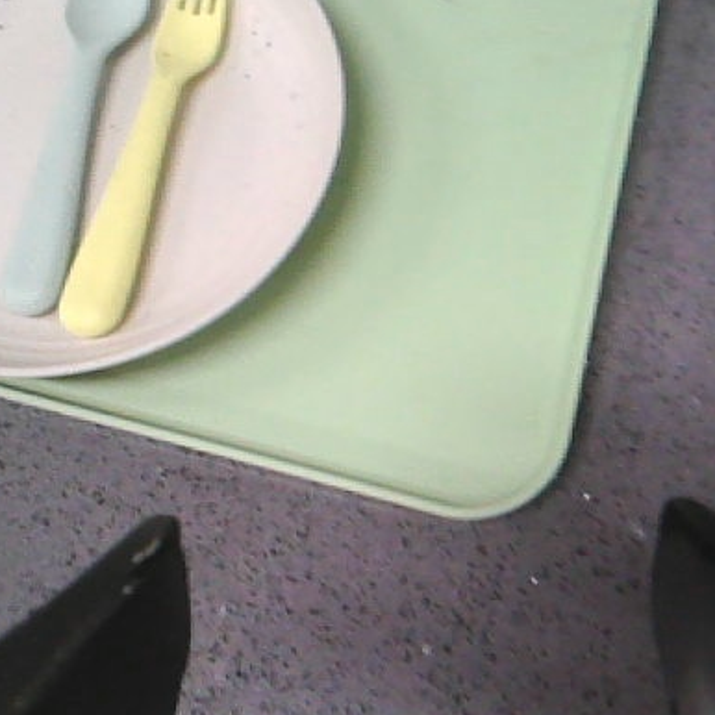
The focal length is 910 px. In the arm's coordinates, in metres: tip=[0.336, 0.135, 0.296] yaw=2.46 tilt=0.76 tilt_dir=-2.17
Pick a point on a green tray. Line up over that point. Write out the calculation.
Green tray: at (404, 365)
Spot straight below the gripper: (485, 658)
Error right in the picture ~ -0.024 m
Error up in the picture ~ 0.094 m
Picture right, in the arm's axes = (cos(yaw), sin(yaw)) = (cos(2.46), sin(2.46)) = (-0.777, 0.630)
Picture up, in the arm's axes = (-sin(yaw), cos(yaw)) = (-0.630, -0.777)
Move = error right * picture right + error up * picture up = -0.024 * (-0.777, 0.630) + 0.094 * (-0.630, -0.777) = (-0.041, -0.088) m
Target = tip + move = (0.336, 0.135) + (-0.041, -0.088) = (0.295, 0.047) m
Length of the move = sqrt((-0.041)**2 + (-0.088)**2) = 0.097 m
Lined up before moving (within 0.02 m)? 0.097 >= 0.02, so no
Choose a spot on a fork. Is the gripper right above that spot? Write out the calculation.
Fork: at (189, 37)
Spot straight below the gripper: (485, 658)
Error right in the picture ~ -0.106 m
Error up in the picture ~ 0.229 m
Picture right, in the arm's axes = (cos(yaw), sin(yaw)) = (cos(2.46), sin(2.46)) = (-0.777, 0.630)
Picture up, in the arm's axes = (-sin(yaw), cos(yaw)) = (-0.630, -0.777)
Move = error right * picture right + error up * picture up = -0.106 * (-0.777, 0.630) + 0.229 * (-0.630, -0.777) = (-0.062, -0.245) m
Target = tip + move = (0.336, 0.135) + (-0.062, -0.245) = (0.274, -0.110) m
Length of the move = sqrt((-0.062)**2 + (-0.245)**2) = 0.253 m
Lined up (within 0.02 m)? 0.253 >= 0.02, so no
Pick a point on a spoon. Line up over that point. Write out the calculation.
Spoon: at (108, 10)
Spot straight below the gripper: (485, 658)
Error right in the picture ~ -0.136 m
Error up in the picture ~ 0.239 m
Picture right, in the arm's axes = (cos(yaw), sin(yaw)) = (cos(2.46), sin(2.46)) = (-0.777, 0.630)
Picture up, in the arm's axes = (-sin(yaw), cos(yaw)) = (-0.630, -0.777)
Move = error right * picture right + error up * picture up = -0.136 * (-0.777, 0.630) + 0.239 * (-0.630, -0.777) = (-0.045, -0.271) m
Target = tip + move = (0.336, 0.135) + (-0.045, -0.271) = (0.291, -0.136) m
Length of the move = sqrt((-0.045)**2 + (-0.271)**2) = 0.275 m
Lined up before moving (within 0.02 m)? 0.275 >= 0.02, so no
